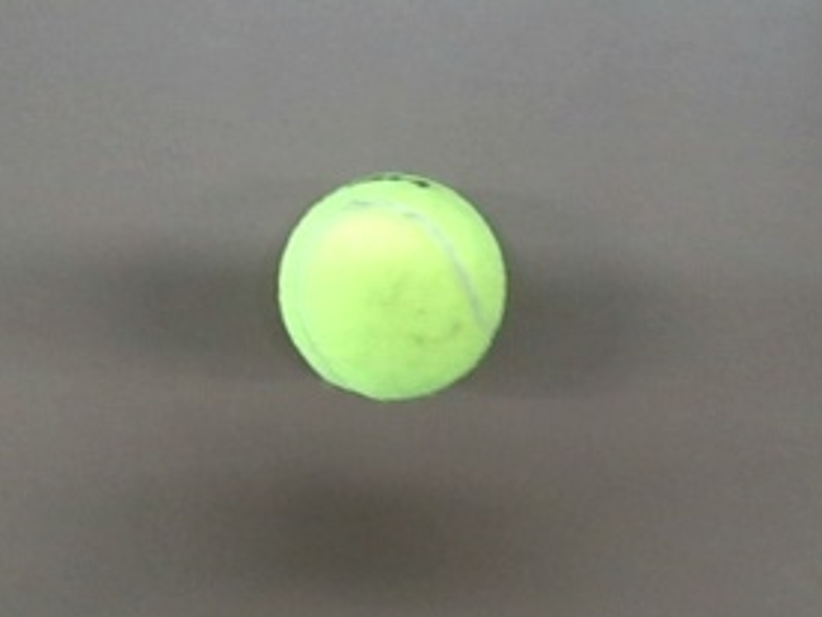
1. The tennis ball is how far from the camera?
312 millimetres
2. Teleop here, how wide is the tennis ball so I can set the jaws?
64 millimetres
